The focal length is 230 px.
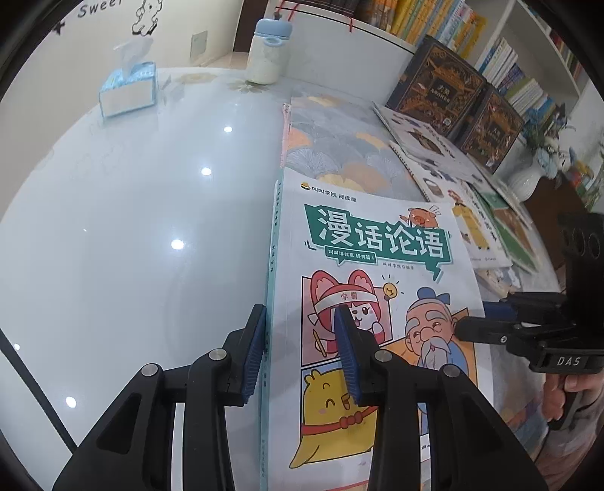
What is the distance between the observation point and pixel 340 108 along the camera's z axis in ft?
1.18

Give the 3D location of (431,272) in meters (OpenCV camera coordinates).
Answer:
(0.100, 0.015, 0.156)

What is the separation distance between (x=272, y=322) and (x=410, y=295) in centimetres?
9.5

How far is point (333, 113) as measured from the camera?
33.2 cm

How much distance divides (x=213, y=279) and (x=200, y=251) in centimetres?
2.3

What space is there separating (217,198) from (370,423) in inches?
7.39

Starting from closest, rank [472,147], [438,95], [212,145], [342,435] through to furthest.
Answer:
[342,435] → [212,145] → [438,95] → [472,147]

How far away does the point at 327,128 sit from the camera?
10.97 inches

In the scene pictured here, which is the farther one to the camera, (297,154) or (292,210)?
(297,154)

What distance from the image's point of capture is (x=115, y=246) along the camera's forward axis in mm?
129

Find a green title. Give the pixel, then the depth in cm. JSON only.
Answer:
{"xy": [377, 246], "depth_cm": 16.0}

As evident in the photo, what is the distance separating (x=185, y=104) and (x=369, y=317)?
35.1 cm

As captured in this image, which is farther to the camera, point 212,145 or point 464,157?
point 464,157

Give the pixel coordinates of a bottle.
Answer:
(268, 52)

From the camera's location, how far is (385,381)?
2.55 inches

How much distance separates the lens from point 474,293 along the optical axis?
14.5cm

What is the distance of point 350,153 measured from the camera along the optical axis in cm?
25.3

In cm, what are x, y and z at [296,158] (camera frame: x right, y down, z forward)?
(-0.3, -9.4, 22.0)

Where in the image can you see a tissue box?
[128, 90]

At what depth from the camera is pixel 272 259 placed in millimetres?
140
